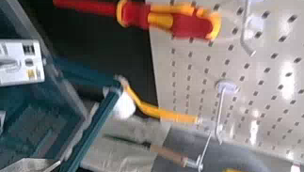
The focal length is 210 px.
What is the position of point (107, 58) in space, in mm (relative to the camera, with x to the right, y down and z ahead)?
(-95, -59, 445)

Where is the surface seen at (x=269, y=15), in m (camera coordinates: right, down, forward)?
(0.138, -0.083, 0.228)

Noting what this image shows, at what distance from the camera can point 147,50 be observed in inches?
15.02

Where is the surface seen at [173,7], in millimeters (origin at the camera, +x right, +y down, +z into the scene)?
(20, -71, 181)

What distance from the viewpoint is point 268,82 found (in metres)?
0.306

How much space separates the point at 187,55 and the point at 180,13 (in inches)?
6.01

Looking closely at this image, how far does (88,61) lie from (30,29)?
0.223 m

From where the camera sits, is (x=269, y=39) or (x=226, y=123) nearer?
(x=269, y=39)

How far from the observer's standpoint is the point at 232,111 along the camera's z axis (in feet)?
1.301

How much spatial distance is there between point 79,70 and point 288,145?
16.99 inches

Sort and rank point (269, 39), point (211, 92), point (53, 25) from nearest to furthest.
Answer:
point (269, 39) → point (211, 92) → point (53, 25)

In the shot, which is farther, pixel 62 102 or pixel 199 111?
pixel 199 111

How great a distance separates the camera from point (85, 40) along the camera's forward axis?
1.389ft

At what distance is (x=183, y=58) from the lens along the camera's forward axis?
13.28 inches

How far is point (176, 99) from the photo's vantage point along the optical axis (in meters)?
0.437

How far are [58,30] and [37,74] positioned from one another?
164 mm

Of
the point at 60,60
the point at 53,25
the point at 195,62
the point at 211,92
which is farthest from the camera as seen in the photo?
the point at 53,25

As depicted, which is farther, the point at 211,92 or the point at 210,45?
the point at 211,92

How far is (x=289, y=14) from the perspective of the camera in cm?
21.9

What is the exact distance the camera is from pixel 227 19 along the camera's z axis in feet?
0.829

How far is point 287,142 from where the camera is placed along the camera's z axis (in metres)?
0.407

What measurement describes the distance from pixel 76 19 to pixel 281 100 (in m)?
0.387

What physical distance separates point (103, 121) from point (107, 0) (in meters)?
0.202
